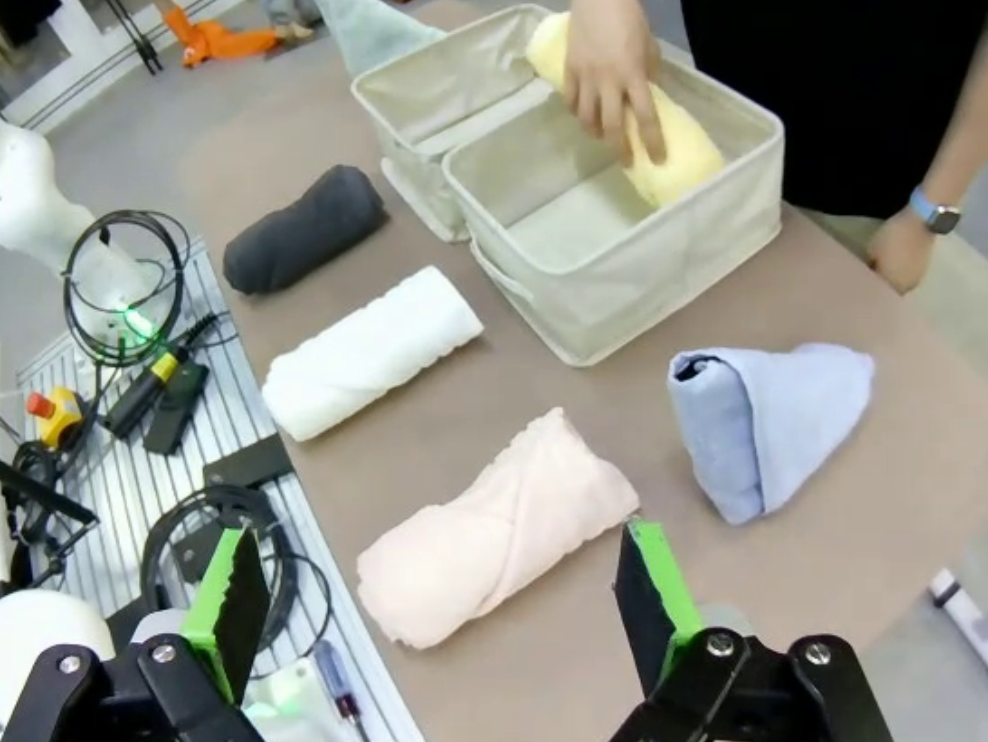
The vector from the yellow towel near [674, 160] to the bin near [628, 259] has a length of 123 mm.
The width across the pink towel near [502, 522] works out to 88 mm.
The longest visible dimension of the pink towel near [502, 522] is 211 mm.
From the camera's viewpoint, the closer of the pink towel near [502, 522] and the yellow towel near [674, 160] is the pink towel.
